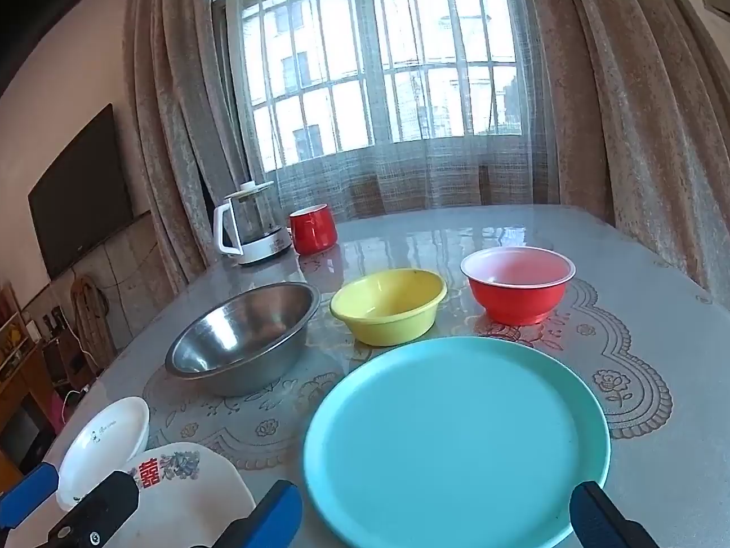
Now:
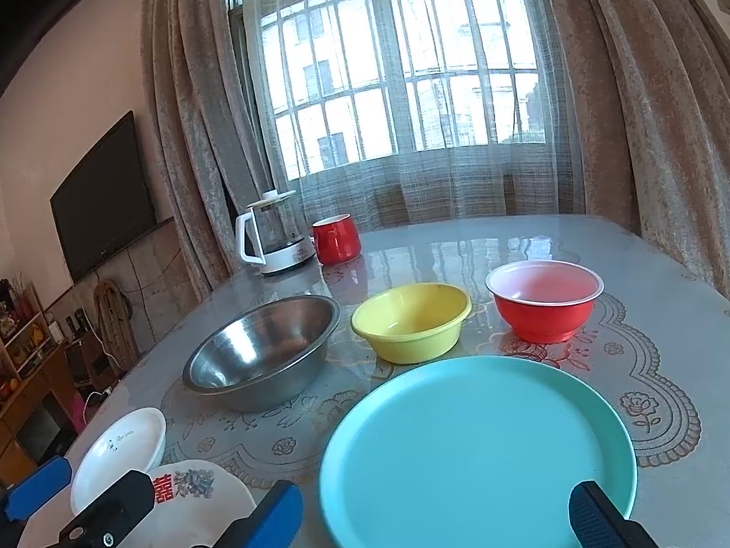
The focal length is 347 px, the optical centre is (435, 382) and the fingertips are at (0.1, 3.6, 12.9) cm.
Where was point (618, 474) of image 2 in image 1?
[593, 447]
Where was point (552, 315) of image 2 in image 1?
[525, 297]
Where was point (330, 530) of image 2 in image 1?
[316, 505]
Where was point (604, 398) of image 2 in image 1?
[578, 376]
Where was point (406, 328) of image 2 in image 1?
[385, 311]
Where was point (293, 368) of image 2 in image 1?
[273, 353]
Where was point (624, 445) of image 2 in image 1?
[599, 420]
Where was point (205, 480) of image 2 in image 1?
[191, 461]
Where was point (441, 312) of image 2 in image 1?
[417, 295]
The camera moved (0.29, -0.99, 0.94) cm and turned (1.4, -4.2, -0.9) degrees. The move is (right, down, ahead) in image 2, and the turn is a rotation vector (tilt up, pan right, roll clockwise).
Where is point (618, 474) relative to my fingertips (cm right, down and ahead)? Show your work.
In image 1: (593, 447)
Lens distortion: too large to triangulate
Depth by eye ≈ 18.6 cm
Right of the camera ≈ 11.2 cm
Down from the camera ≈ 5.6 cm
From the fingertips = (right, down, depth) - fingertips = (11.2, 5.6, 18.6) - (0.1, 3.6, 12.9) = (11.1, 2.0, 5.7) cm
If I closed now, would that point be between the fingertips? no
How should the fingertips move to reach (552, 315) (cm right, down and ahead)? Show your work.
In image 1: (525, 297)
Lens distortion: small
Corrected for the turn = (525, 297) rotated by (-1.4, 4.2, 0.9) degrees = (553, 306)
Disparity in y = 306 - 315 = -9 px, too small to triangulate
Depth by eye ≈ 28.0 cm
Right of the camera ≈ 9.9 cm
Down from the camera ≈ -5.7 cm
From the fingertips = (right, down, depth) - fingertips = (9.9, -5.7, 28.0) - (0.1, 3.6, 12.9) = (9.8, -9.3, 15.1) cm
If I closed now, would that point be between the fingertips? no
